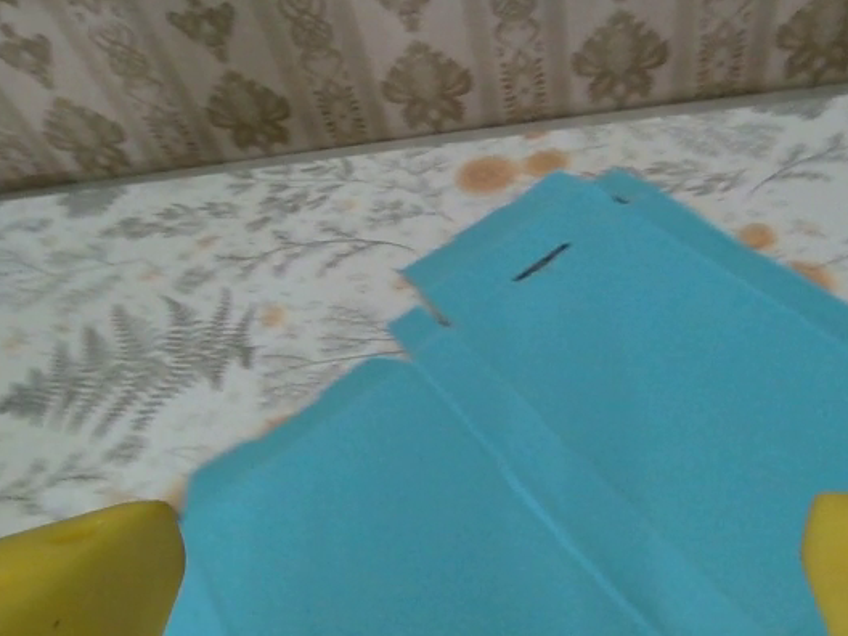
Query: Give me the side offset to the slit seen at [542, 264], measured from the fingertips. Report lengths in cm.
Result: 3.4cm right
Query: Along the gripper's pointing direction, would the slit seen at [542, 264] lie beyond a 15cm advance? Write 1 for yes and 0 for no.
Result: 1
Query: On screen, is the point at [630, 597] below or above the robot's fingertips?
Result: below
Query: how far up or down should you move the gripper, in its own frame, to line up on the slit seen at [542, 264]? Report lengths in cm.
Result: 6.9cm down
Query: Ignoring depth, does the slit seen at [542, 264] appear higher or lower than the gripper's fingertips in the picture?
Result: higher
